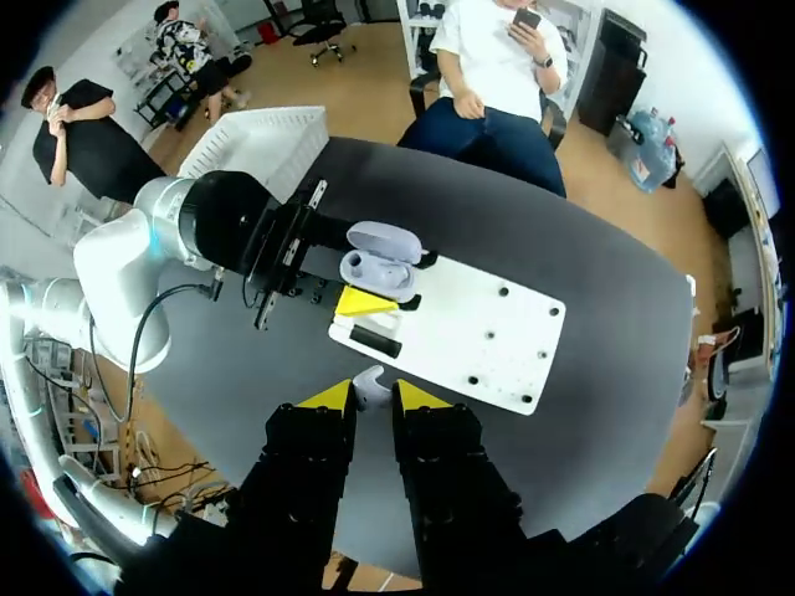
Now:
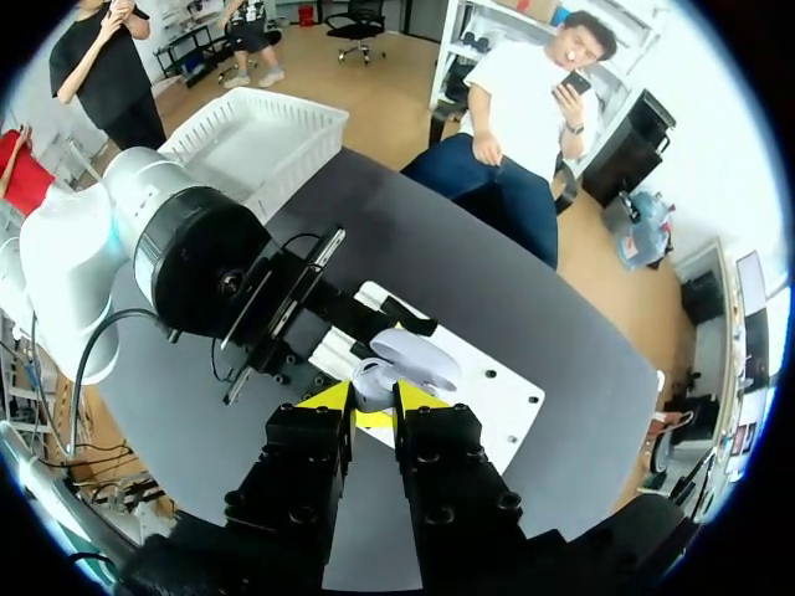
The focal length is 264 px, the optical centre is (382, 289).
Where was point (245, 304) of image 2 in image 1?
[260, 247]
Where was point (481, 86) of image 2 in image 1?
[446, 49]
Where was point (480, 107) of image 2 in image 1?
[451, 69]
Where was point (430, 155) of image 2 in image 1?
[419, 125]
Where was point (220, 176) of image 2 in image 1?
hidden
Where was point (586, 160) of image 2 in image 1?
[574, 93]
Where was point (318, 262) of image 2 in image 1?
[310, 204]
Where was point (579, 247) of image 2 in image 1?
[592, 180]
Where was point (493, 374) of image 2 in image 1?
[506, 291]
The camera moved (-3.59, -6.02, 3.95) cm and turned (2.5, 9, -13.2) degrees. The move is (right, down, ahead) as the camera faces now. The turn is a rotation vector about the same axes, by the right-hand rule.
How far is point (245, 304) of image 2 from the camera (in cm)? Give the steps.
Match in image 1: (260, 247)
Lens distortion: too large to triangulate
Estimated depth ≈ 13.4 cm
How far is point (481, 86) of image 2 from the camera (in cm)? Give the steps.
Match in image 1: (446, 49)
Lens distortion: too large to triangulate
Estimated depth ≈ 71.4 cm
